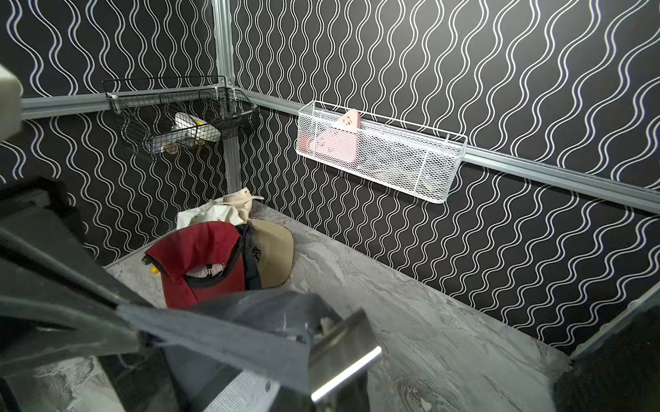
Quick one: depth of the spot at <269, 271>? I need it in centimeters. The depth is 67.0 cm.
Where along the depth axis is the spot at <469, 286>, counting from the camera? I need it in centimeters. 66.8 cm.
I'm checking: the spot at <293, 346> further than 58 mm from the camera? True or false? True.
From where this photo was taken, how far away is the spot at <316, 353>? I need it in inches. About 2.7 in from the camera.
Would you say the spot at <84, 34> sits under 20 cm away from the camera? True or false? False.
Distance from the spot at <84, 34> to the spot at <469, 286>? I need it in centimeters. About 111.0 cm, straight-line.
